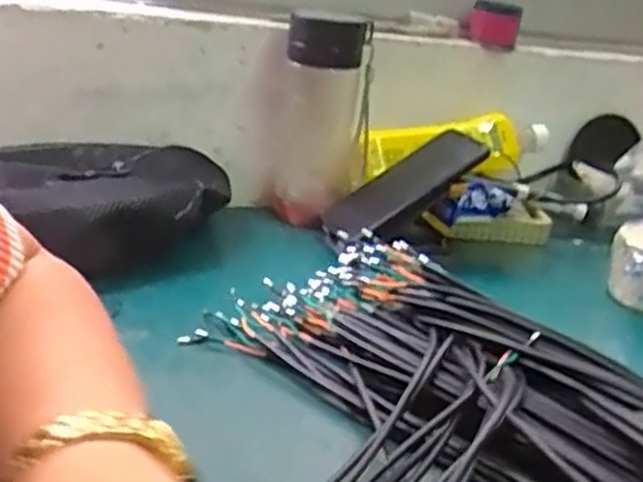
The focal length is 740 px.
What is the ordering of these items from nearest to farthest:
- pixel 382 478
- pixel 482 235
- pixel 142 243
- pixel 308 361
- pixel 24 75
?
pixel 382 478 < pixel 308 361 < pixel 142 243 < pixel 24 75 < pixel 482 235

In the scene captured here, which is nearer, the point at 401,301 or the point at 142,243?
the point at 401,301

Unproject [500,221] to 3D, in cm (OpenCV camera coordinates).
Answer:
(18.3, -2.0, 74.7)

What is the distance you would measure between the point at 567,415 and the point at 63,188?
0.42 meters

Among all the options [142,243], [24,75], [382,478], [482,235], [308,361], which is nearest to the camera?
[382,478]

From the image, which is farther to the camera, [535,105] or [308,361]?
[535,105]

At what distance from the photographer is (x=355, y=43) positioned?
683mm

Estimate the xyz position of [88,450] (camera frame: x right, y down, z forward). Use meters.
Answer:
(-0.071, 0.064, 0.226)

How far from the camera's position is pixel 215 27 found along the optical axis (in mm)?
725

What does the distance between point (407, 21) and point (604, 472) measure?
21.96 inches

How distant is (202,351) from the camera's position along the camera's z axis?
508mm

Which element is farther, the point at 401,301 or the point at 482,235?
the point at 482,235

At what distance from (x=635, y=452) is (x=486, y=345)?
4.40 inches

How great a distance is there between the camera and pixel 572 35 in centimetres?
82.3

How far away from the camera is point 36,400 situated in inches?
10.83

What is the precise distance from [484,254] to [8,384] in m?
0.56

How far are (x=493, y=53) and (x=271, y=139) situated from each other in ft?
0.85

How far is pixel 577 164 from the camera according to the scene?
808 mm

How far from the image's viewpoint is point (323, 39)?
68.1cm

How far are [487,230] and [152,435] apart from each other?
563 millimetres

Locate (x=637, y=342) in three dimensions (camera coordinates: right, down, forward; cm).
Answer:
(27.4, 8.8, 62.9)

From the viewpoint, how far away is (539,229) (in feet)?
2.44

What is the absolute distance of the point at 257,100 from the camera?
74.3 centimetres
